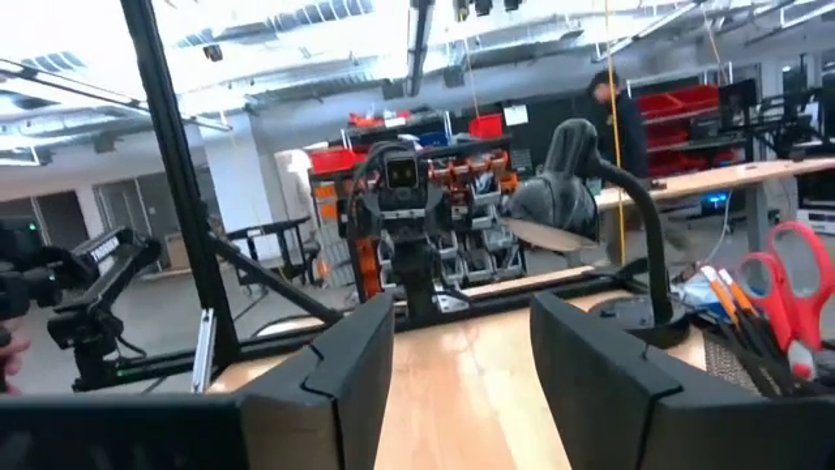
the orange pencil located at (x=722, y=293) L/R of the jaws: Right.
the orange pencil located at (x=722, y=293) along-axis offset from the jaw tips: 22.5 cm.
